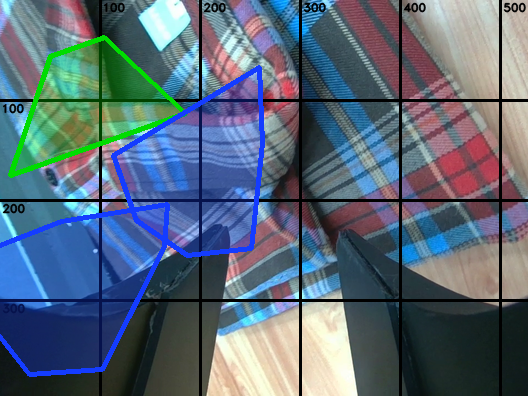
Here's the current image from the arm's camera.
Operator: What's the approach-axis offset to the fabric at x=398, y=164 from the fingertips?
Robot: 19 mm
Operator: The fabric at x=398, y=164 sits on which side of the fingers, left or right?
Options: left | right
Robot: right
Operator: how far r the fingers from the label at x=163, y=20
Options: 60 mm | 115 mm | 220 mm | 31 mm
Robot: 115 mm
